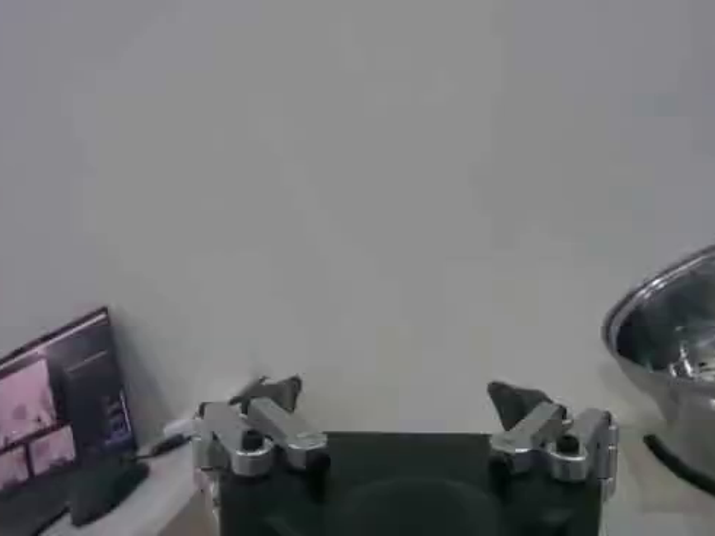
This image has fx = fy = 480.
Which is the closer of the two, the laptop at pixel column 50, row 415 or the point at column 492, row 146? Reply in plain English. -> The point at column 492, row 146.
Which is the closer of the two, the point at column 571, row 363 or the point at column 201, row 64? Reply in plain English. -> The point at column 571, row 363.
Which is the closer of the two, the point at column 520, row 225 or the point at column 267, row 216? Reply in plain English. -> The point at column 520, row 225.
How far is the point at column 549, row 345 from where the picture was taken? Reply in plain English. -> About 670 millimetres.
